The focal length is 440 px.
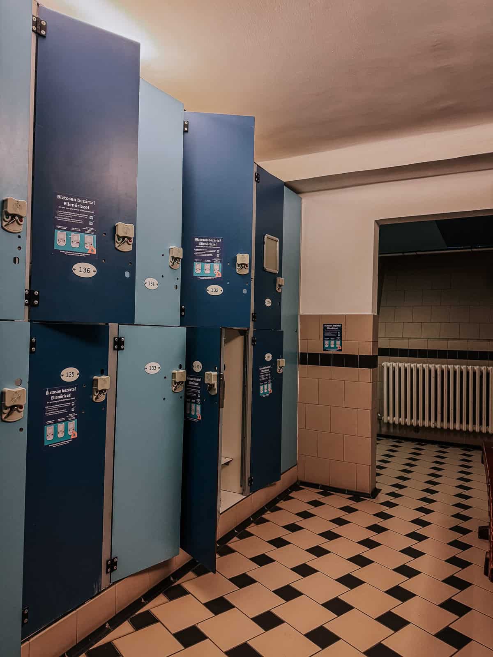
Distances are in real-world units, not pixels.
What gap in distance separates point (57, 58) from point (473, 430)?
19.3 feet

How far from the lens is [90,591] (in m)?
1.95

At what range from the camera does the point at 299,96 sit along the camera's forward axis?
288 centimetres

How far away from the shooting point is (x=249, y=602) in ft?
7.50

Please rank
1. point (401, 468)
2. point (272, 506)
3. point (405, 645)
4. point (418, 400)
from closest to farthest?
1. point (405, 645)
2. point (272, 506)
3. point (401, 468)
4. point (418, 400)

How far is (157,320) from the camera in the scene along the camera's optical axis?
234 cm

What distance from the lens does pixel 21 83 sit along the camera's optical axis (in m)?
1.57

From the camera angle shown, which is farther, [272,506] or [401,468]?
[401,468]

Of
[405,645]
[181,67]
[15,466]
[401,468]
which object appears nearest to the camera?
[15,466]

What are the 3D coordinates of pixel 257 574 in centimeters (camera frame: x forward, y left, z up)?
(257, -7, -144)

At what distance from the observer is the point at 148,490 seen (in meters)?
2.25

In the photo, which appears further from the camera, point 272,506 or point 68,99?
point 272,506

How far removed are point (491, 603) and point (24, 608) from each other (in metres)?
2.30

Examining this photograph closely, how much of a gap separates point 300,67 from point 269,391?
7.41 ft

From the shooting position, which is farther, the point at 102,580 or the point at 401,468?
the point at 401,468

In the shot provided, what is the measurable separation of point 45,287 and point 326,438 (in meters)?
3.01

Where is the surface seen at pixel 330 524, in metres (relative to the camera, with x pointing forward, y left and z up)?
(3.28, -0.63, -1.47)

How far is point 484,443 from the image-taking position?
9.59 ft

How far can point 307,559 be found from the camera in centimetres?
277

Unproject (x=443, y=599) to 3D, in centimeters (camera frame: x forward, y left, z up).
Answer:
(237, -106, -146)

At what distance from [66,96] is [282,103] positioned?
1.69 metres

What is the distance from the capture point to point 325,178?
3.77 m

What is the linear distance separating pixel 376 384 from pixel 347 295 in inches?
33.4
